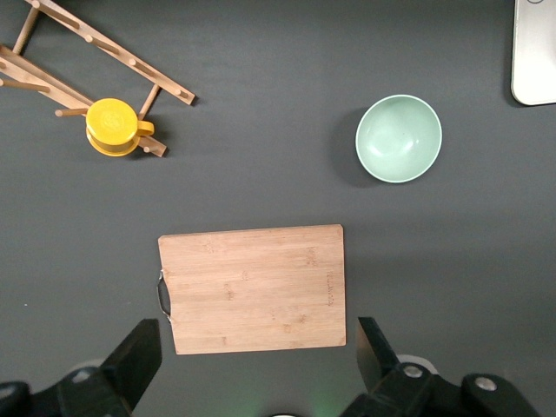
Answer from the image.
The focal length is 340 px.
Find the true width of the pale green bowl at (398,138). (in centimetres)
13.1 centimetres.
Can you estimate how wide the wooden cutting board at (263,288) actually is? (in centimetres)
32.3 centimetres.
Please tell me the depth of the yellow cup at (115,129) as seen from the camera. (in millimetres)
469 millimetres.
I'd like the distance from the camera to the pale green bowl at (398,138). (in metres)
0.561 metres.
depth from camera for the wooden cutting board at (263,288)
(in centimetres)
62.0 centimetres.
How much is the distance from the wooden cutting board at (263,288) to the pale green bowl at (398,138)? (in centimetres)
35.4 centimetres.
